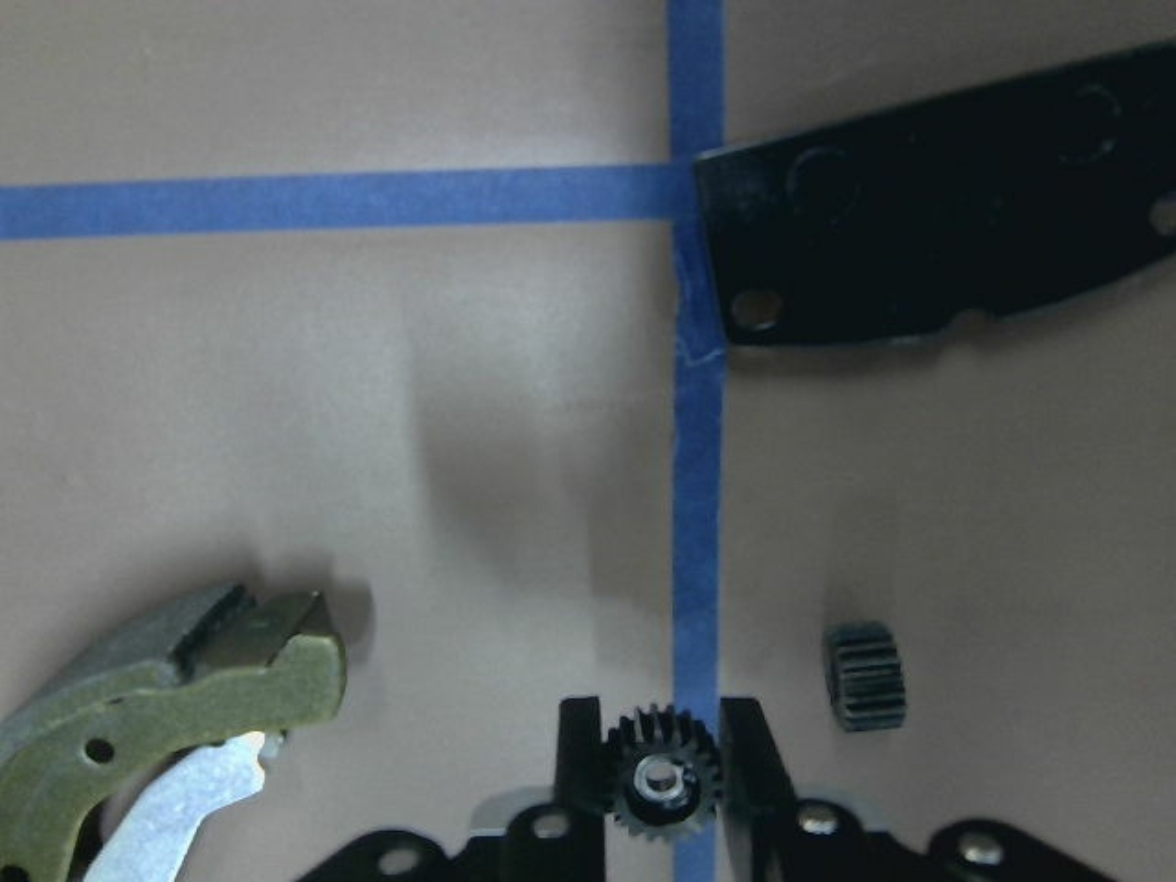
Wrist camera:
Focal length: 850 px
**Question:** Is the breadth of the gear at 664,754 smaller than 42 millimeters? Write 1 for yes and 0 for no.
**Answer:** 1

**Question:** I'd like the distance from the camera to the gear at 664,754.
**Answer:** 13.8 centimeters.

